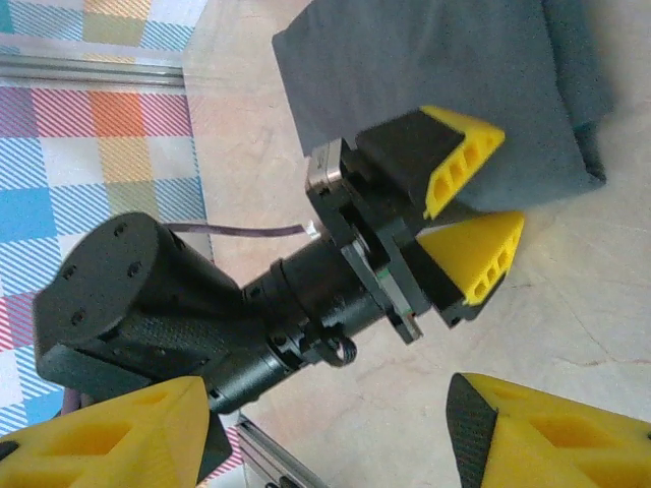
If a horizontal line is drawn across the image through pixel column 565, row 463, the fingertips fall above it.
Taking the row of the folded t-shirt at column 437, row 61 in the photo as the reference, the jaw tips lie below it.
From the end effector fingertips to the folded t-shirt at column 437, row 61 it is 24.1 cm.
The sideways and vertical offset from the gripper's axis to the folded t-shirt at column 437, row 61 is 7.4 cm right and 6.6 cm up.
